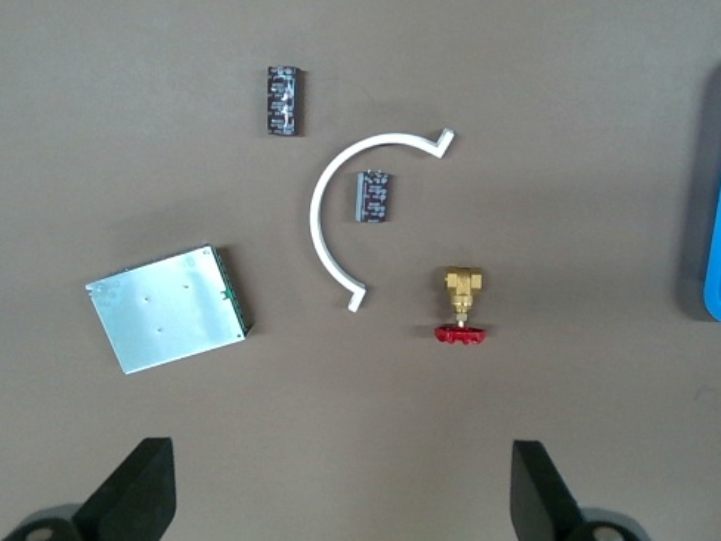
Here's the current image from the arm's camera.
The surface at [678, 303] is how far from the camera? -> Roughly 58.4 centimeters
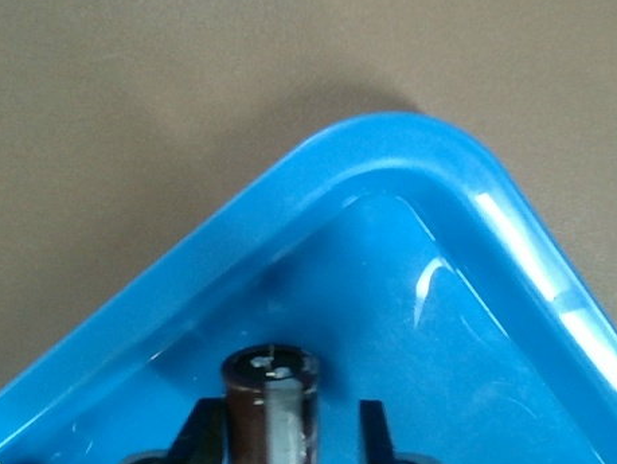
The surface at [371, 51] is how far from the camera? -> Roughly 15.3 centimeters
